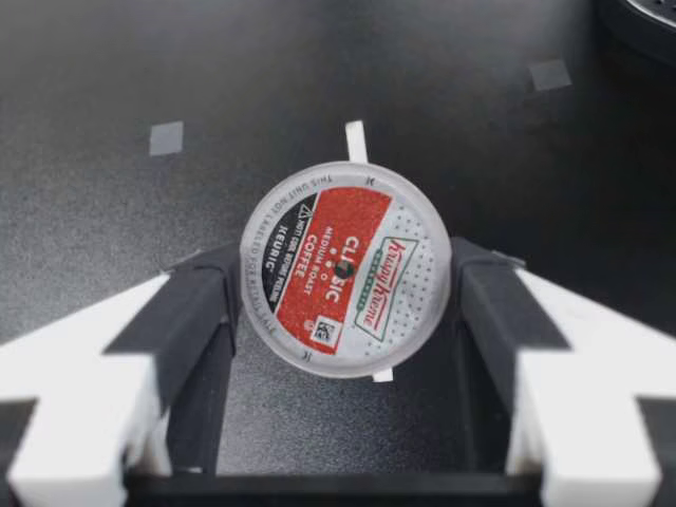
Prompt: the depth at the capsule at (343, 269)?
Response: approx. 0.121m

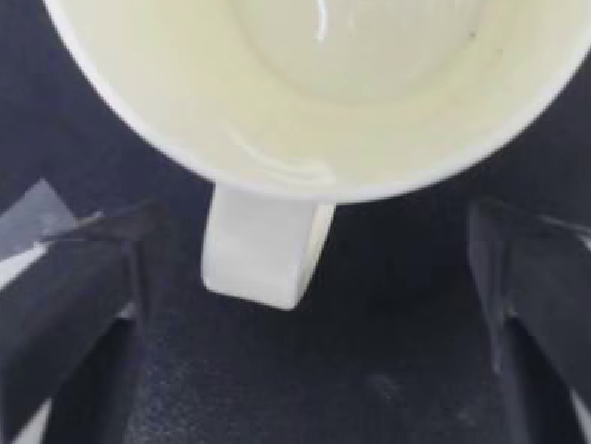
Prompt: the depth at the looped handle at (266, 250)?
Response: approx. 0.142m

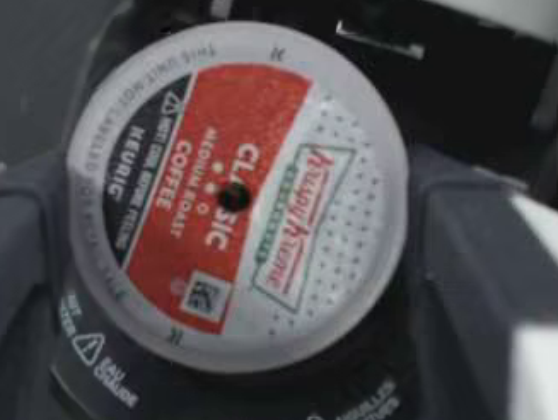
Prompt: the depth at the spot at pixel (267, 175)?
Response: approx. 0.120m

